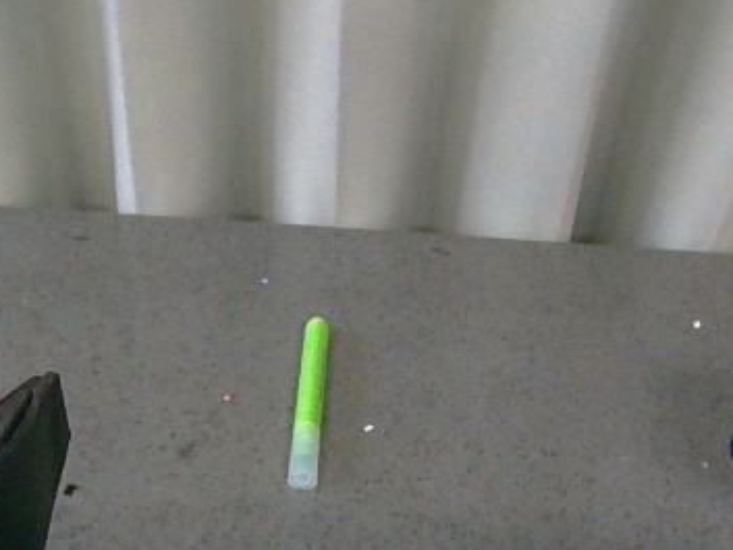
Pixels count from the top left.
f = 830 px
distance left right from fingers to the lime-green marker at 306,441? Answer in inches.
0.6 in to the left, more or less.
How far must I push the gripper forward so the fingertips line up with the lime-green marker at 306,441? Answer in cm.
Roughly 26.3 cm ahead of the tips.
